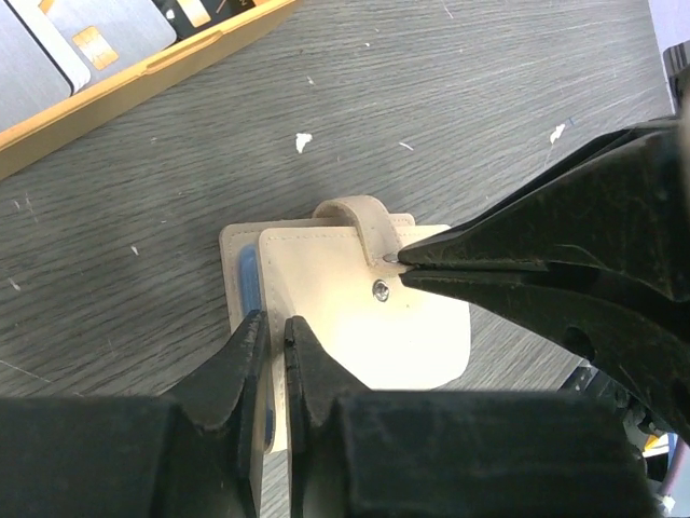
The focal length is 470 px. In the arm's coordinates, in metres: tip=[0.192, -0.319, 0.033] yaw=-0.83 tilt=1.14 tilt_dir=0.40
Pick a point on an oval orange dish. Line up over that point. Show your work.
Oval orange dish: pixel (42, 134)
Where the gripper would land: (275, 317)
Offset right in the image ≈ -0.072 m
Offset up in the image ≈ 0.038 m
Image right, in the arm's axes = (cos(yaw), sin(yaw)) = (cos(-0.83), sin(-0.83)) = (0.675, -0.738)
Image up, in the arm's axes = (-sin(yaw), cos(yaw)) = (0.738, 0.675)
Move = offset right × image right + offset up × image up = -0.072 × (0.675, -0.738) + 0.038 × (0.738, 0.675) = (-0.021, 0.079) m
Goal = tip + move = (0.192, -0.319) + (-0.021, 0.079) = (0.171, -0.240) m
Distance to move = √((-0.021)² + 0.079²) = 0.082 m
Lined up to begin with (within 0.02 m)? 0.082 ≥ 0.02, so no
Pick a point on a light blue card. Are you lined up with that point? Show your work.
Light blue card: pixel (249, 275)
Where the gripper would land: (275, 317)
Offset right in the image ≈ -0.004 m
Offset up in the image ≈ 0.015 m
Image right, in the arm's axes = (cos(yaw), sin(yaw)) = (cos(-0.83), sin(-0.83)) = (0.675, -0.738)
Image up, in the arm's axes = (-sin(yaw), cos(yaw)) = (0.738, 0.675)
Move = offset right × image right + offset up × image up = -0.004 × (0.675, -0.738) + 0.015 × (0.738, 0.675) = (0.008, 0.013) m
Goal = tip + move = (0.192, -0.319) + (0.008, 0.013) = (0.200, -0.306) m
Distance to move = √(0.008² + 0.013²) = 0.015 m
Lined up (within 0.02 m)? 0.015 < 0.02, so yes
